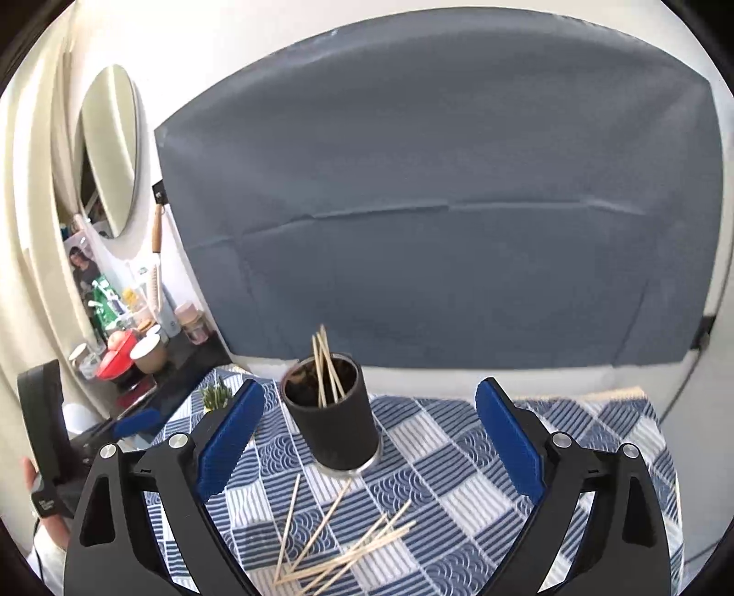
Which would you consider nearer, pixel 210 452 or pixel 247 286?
pixel 210 452

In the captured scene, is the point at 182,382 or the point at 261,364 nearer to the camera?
the point at 182,382

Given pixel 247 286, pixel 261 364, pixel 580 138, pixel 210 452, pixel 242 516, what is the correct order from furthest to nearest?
pixel 261 364
pixel 247 286
pixel 242 516
pixel 580 138
pixel 210 452

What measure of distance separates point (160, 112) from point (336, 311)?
2.026 ft

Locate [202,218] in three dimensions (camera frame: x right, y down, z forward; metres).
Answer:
(-0.345, -0.184, 0.503)

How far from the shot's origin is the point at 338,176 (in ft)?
1.266

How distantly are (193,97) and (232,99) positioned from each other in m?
0.120

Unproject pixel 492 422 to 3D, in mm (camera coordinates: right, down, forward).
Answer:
(48, 45, 94)

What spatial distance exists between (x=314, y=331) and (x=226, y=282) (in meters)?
0.230

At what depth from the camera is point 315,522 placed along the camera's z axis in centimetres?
30.3

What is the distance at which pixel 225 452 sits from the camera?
0.251 feet

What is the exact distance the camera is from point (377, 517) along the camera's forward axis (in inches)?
11.92

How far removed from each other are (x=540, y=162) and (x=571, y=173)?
5.1cm

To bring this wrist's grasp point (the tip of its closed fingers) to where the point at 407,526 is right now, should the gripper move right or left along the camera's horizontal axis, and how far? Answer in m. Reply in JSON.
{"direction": "right", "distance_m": 0.052}

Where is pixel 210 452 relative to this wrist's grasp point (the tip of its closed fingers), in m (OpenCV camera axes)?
(-0.048, 0.008, -0.061)

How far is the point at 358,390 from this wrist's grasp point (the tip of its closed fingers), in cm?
20.3

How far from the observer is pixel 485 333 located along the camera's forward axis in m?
0.449

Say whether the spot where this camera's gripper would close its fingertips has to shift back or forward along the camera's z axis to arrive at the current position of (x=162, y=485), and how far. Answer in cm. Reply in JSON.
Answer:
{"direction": "back", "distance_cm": 8.1}

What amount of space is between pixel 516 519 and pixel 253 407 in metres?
0.371

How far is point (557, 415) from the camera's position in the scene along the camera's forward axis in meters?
0.364

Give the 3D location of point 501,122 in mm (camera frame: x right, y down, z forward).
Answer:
(178, -240, 281)

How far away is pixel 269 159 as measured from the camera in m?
0.399

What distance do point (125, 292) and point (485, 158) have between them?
1.004 m

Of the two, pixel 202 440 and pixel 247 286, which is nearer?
pixel 202 440

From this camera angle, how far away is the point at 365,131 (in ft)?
1.118

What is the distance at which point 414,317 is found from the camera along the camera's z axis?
47.3cm

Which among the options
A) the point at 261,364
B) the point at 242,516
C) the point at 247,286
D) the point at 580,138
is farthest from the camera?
the point at 261,364
